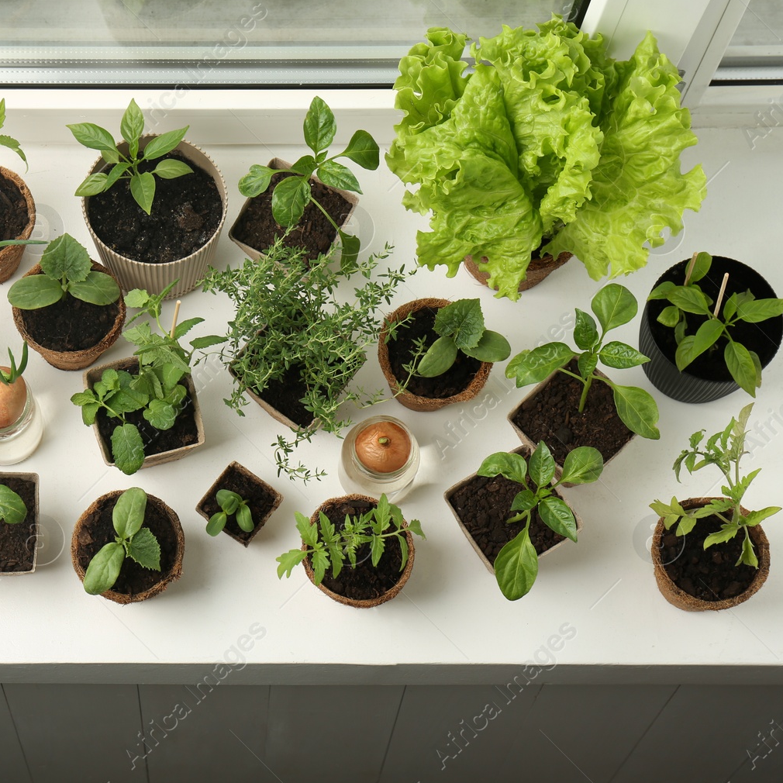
Prompt: Find the distance between the square peat pot located at x=515, y=529 and the pepper seedling located at x=315, y=167.
Response: 28.8 centimeters.

Prompt: What's the depth to the square peat pot located at x=515, y=529?
Response: 92.4 centimeters.

Prompt: is the pepper seedling located at x=315, y=167 further away than 200 centimeters from cam
Return a boolean.
Response: False

Prompt: What's the distance from my viewpoint to the spot at x=388, y=479?
Response: 91.1 centimeters.

Prompt: For this image, determine the depth of the spot at x=273, y=646.
Response: 91.8 centimeters.

Prompt: please estimate depth for the spot at x=252, y=119
Response: 102.8 centimeters.

Prompt: I want to know how far the spot at x=539, y=54 is from the camera.
Response: 89.3 centimeters.

Prompt: Estimate the distance that separates the spot at x=388, y=479 and the spot at x=252, y=119.
Response: 30.7 centimeters.

